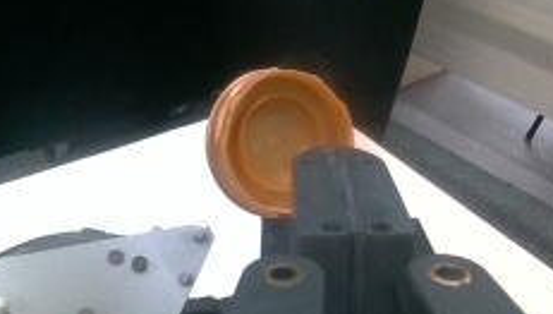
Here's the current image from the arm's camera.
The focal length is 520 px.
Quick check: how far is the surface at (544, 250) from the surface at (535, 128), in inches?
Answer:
24.4 inches.
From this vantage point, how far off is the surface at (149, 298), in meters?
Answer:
0.143 meters.
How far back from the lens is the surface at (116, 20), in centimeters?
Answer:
104.1 centimeters.
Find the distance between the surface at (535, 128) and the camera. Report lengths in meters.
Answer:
1.873 meters.
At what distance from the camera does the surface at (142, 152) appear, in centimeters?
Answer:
54.8 centimeters.
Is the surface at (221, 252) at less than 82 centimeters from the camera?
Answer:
Yes.
